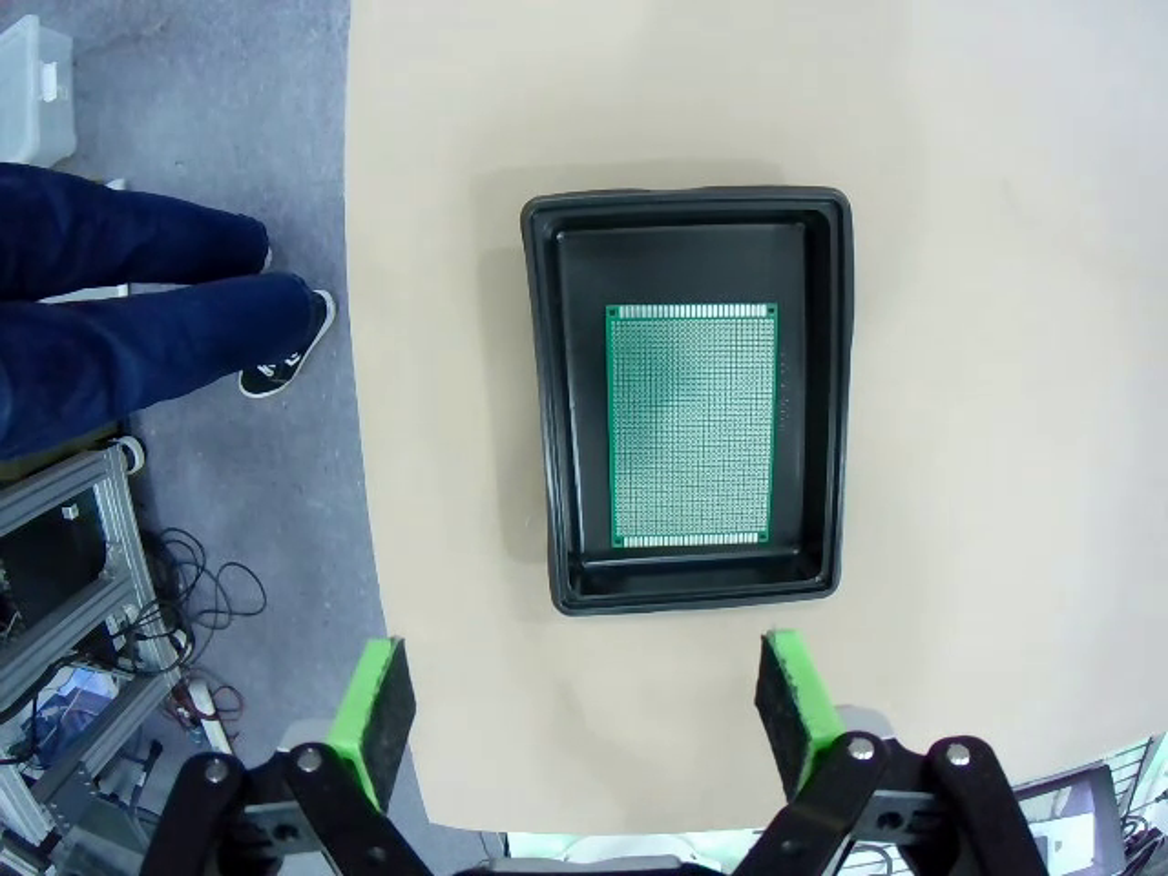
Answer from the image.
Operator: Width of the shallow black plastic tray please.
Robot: 13.4 centimetres.
